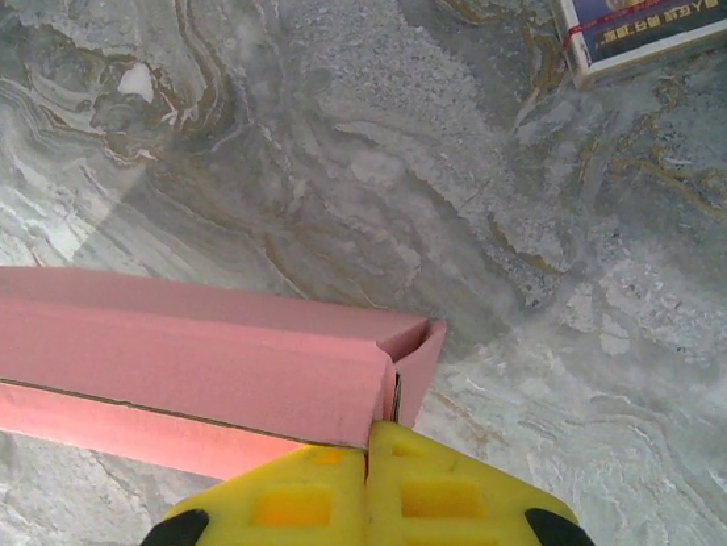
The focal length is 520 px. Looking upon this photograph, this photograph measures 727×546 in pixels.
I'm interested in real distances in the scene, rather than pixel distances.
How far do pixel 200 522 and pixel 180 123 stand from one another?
0.230 m

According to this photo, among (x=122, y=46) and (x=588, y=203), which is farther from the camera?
(x=122, y=46)

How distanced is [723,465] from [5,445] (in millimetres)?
351

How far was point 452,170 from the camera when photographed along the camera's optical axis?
0.226 metres

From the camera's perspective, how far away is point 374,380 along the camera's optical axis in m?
0.090

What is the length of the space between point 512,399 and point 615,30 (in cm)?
15.4

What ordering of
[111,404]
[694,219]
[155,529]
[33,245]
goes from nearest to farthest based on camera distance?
1. [155,529]
2. [111,404]
3. [694,219]
4. [33,245]

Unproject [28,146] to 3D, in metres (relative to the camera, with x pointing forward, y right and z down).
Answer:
(0.274, -0.182, -0.069)

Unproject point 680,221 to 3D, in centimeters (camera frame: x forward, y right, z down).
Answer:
(20.7, 12.9, -2.1)

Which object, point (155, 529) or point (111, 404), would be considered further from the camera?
point (111, 404)

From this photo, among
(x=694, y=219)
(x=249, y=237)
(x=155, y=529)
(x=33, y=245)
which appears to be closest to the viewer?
(x=155, y=529)

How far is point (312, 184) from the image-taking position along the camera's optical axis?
240 millimetres

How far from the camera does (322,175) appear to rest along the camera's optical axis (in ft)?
0.783

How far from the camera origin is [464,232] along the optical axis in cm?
22.6

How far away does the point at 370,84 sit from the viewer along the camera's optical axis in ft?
0.763

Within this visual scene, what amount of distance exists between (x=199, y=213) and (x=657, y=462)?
0.233 meters

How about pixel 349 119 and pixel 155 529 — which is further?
pixel 349 119

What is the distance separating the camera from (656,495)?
21.2 cm

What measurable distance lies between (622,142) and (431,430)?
0.484 ft

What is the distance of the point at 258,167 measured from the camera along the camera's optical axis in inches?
9.67

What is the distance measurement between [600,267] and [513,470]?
95mm

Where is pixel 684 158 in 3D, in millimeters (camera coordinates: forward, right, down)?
(206, 130, -46)

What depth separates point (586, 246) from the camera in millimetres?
215
